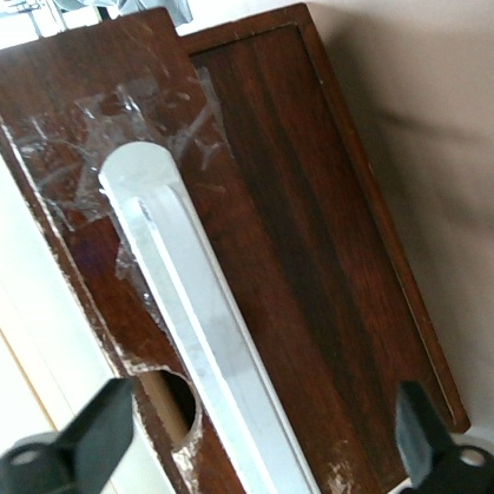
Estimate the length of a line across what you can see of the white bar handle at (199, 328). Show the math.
Actual size ≈ 3.2 cm
Endpoints: (174, 340), (239, 311)
Size in the image = √((239 − 174)² + (340 − 311)²) = 71 px
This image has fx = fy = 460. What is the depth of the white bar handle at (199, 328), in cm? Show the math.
Depth = focal length × actual size / size in the image = 460 × 3.2 / 71 = 20.7 cm
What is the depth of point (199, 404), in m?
0.26
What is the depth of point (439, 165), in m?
0.26
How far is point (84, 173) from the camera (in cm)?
23.1
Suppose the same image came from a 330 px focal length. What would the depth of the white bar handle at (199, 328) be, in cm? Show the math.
Depth = focal length × actual size / size in the image = 330 × 3.2 / 71 = 14.9 cm
